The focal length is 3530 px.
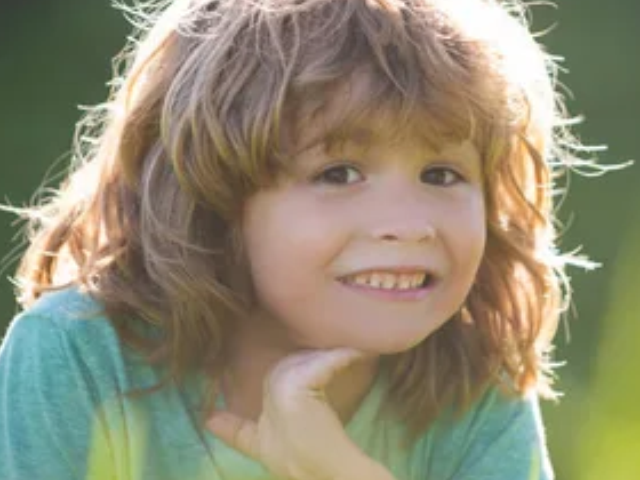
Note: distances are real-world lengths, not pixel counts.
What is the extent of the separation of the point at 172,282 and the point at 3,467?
19.0 inches

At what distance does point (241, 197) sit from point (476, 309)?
688mm

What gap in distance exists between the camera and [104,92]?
17.6 meters

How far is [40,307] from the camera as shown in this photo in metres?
5.95

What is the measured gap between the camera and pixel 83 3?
1797 cm

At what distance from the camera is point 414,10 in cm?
610

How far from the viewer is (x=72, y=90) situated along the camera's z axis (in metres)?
17.8

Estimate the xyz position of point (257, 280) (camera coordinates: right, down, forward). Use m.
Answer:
(-0.11, 0.07, 5.99)

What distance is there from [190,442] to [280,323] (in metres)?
0.36

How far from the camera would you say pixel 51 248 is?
258 inches

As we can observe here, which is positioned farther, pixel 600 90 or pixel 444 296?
pixel 600 90

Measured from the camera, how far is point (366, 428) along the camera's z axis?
6279 mm

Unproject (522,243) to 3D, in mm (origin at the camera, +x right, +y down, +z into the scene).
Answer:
(371, 6, 6464)

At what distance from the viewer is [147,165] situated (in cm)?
622

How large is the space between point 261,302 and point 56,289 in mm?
363

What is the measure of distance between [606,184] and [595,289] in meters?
0.96

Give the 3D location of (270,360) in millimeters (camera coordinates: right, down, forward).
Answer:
(-87, 212, 6234)

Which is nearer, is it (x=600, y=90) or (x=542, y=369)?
(x=542, y=369)

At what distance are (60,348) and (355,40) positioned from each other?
0.72 meters

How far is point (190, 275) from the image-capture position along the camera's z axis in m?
5.92
